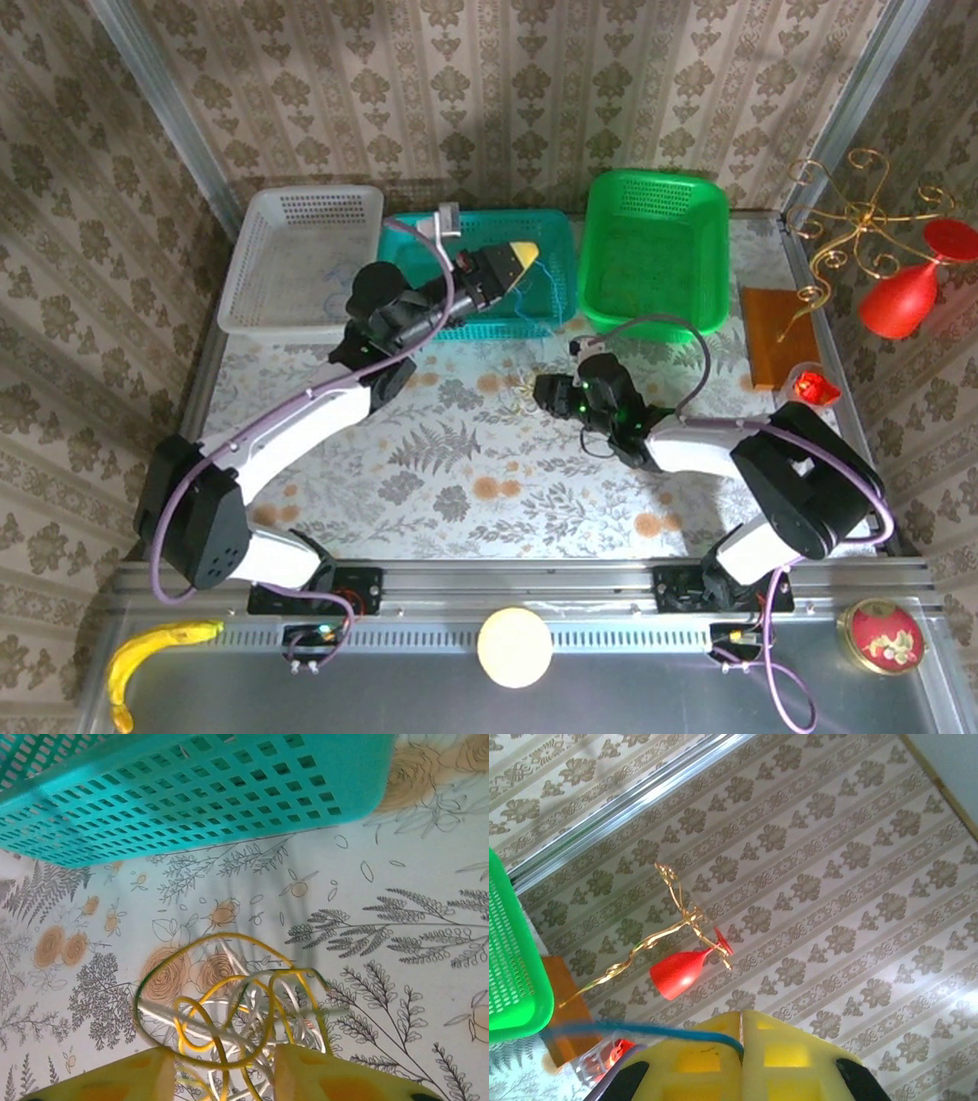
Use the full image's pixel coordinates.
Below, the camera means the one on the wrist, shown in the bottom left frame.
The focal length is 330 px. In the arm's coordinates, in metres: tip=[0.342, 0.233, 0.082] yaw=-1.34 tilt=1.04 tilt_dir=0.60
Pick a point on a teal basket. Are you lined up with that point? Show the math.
Teal basket: pixel (160, 793)
Spot straight below the gripper: (304, 1079)
Gap right in the picture ≈ -0.030 m
Gap up in the picture ≈ 0.125 m
Picture right, in the arm's axes = (cos(yaw), sin(yaw)) = (cos(-1.34), sin(-1.34)) = (0.229, -0.973)
Picture up, in the arm's axes = (-sin(yaw), cos(yaw)) = (0.973, 0.229)
Move = gap right * picture right + gap up * picture up = -0.030 * (0.229, -0.973) + 0.125 * (0.973, 0.229) = (0.115, 0.058) m
Target = tip + move = (0.342, 0.233) + (0.115, 0.058) = (0.457, 0.291) m
Length of the move = sqrt(0.115^2 + 0.058^2) = 0.129 m
Lined up (within 0.02 m)? 0.129 >= 0.02, so no
